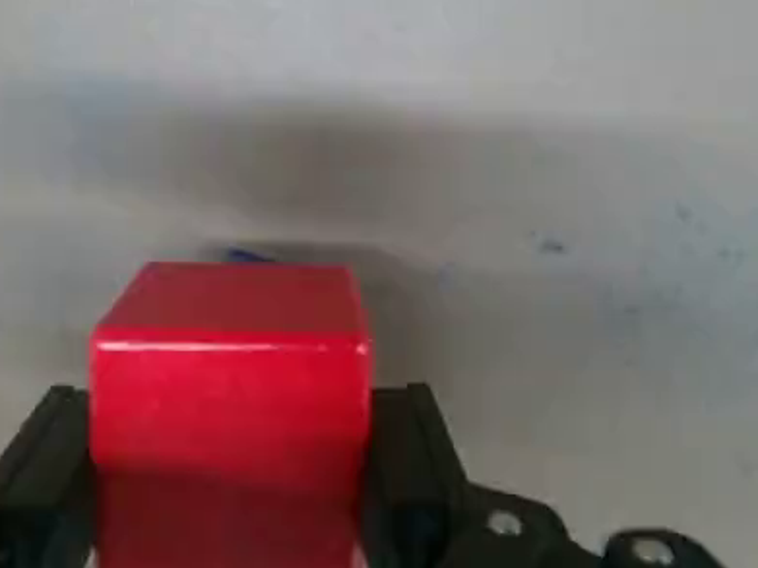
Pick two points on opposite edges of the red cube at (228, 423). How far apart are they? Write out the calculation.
Actual size ≈ 4.6 cm
Edges: (88, 420), (369, 428)
Size in pixels = sqrt((369 - 88)^2 + (428 - 420)^2) = 281 px
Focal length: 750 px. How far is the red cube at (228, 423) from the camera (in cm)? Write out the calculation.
Distance = focal length * actual size / size in pixels = 750 * 4.6 / 281 = 12.3 cm
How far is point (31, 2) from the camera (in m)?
0.222
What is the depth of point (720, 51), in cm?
21.7
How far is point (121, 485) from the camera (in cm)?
12.2
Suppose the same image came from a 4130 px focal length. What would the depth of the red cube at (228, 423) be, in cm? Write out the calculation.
Distance = focal length * actual size / size in pixels = 4130 * 4.6 / 281 = 67.6 cm
